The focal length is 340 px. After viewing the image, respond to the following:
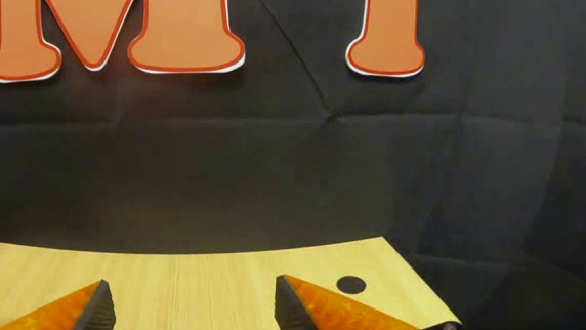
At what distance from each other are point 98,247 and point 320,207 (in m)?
0.43

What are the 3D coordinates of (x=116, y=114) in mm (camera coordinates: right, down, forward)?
(-247, -82, 408)

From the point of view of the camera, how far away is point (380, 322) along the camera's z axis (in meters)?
0.11

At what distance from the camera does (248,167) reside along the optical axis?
0.53 meters

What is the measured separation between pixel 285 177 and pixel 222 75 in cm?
22.4

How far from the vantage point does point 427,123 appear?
0.61 metres

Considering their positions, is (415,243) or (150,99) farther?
(415,243)

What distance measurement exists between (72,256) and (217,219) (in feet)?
1.00

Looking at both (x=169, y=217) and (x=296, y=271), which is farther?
(x=296, y=271)

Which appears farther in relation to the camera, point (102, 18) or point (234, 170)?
point (234, 170)

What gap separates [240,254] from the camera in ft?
2.06

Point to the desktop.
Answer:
(191, 294)

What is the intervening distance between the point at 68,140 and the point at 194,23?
0.903 feet

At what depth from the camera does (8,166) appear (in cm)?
38.0

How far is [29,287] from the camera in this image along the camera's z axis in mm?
399

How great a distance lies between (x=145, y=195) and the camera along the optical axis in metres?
0.49

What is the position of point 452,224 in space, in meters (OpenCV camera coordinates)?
(0.455, 0.186, 0.814)

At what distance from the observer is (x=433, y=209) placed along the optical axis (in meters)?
0.75
